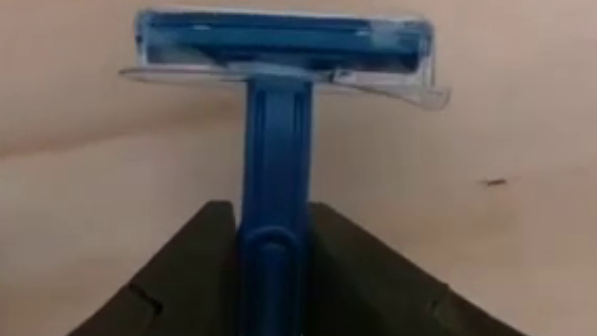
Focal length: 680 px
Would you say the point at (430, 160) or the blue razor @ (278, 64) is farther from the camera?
The point at (430, 160).
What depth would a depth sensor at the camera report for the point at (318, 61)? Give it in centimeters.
Approximately 9.0cm.
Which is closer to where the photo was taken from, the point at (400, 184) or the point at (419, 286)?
The point at (419, 286).
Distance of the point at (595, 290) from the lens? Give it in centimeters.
Approximately 12.8cm.
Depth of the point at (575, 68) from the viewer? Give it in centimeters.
Approximately 11.9cm.
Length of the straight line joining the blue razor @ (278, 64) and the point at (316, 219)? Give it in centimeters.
Approximately 2.3cm.
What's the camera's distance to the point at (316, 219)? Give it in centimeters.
Approximately 9.9cm.
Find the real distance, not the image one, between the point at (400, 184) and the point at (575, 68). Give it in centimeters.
Approximately 3.5cm.
